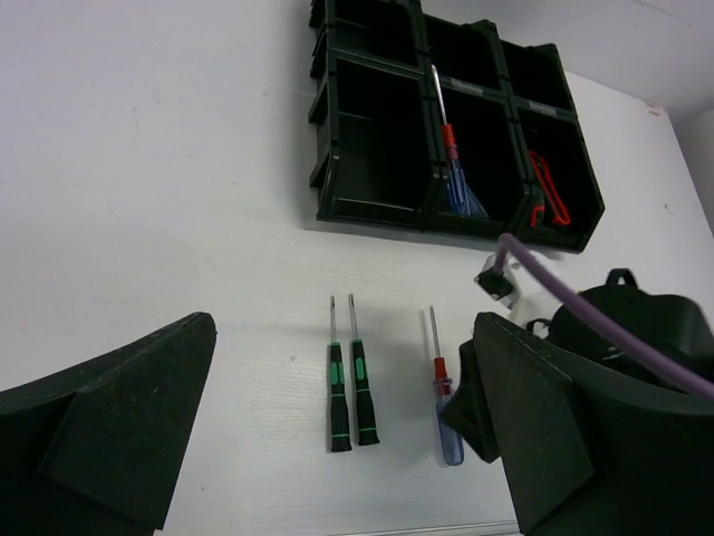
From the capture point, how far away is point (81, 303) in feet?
1.154

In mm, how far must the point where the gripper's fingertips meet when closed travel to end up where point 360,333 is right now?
289

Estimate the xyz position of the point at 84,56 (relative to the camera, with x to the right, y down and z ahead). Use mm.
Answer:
(-277, -218, 432)

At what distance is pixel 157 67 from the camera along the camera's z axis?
1.506 ft

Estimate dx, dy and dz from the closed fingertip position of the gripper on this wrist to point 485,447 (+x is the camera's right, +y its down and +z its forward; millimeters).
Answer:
(106, 121, 194)

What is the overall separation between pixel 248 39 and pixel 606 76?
0.653 m

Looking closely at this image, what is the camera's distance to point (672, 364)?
0.636 feet

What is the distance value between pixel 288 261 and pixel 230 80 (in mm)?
225

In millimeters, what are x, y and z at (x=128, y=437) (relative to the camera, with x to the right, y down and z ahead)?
(-51, 36, 96)

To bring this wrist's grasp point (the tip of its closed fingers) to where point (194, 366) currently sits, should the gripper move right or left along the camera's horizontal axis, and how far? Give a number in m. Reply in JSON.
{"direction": "left", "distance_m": 0.045}

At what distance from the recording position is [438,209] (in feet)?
1.543

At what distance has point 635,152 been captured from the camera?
0.760 m

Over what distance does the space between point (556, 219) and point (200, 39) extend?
1.554ft

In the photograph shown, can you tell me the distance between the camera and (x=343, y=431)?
0.380 metres

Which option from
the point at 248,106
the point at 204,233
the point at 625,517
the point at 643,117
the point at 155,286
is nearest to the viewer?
the point at 625,517

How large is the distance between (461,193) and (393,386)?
0.799ft

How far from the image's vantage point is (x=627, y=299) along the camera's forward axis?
230 mm

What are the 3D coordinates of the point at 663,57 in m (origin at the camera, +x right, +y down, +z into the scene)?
(0.534, -0.380, 0.758)

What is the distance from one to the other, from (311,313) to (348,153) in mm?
201

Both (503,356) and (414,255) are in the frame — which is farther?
(414,255)

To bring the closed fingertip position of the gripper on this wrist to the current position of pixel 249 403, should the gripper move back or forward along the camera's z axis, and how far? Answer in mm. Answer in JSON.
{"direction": "forward", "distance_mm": 223}

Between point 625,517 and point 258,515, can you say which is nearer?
point 625,517

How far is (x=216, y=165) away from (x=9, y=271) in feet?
0.653

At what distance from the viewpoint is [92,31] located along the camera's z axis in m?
0.445

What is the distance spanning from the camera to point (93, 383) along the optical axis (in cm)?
8.5

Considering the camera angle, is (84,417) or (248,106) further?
(248,106)

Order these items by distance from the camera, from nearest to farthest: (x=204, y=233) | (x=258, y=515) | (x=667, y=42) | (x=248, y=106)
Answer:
(x=258, y=515) < (x=204, y=233) < (x=248, y=106) < (x=667, y=42)
